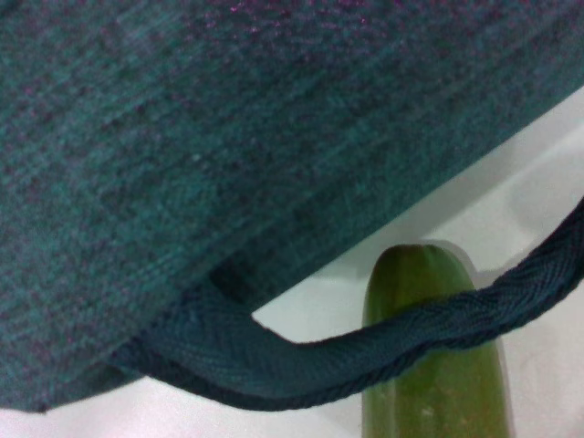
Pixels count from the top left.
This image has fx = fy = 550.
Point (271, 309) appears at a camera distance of twenty-one centimetres.
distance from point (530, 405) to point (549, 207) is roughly seven centimetres
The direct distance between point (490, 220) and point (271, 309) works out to nine centimetres.
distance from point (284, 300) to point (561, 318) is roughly ten centimetres
